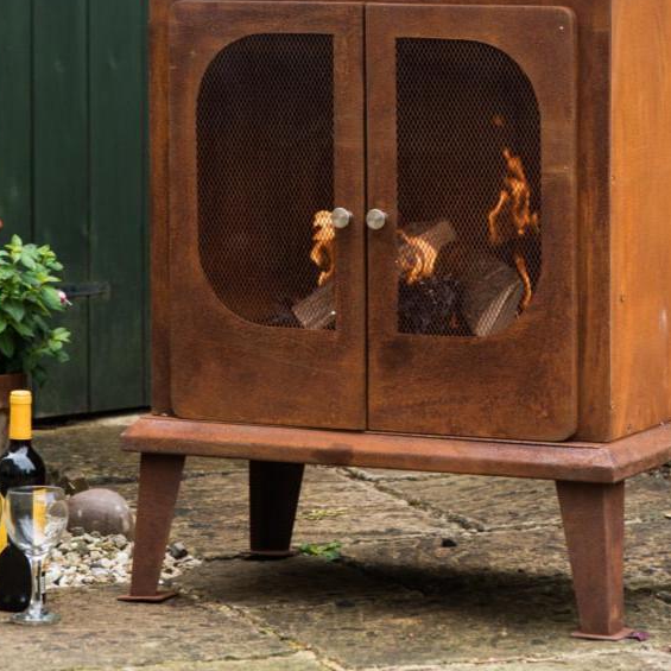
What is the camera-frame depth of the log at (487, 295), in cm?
539.9
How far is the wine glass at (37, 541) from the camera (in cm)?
533.8
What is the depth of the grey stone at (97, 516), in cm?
626.4
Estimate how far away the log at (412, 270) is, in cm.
542.5
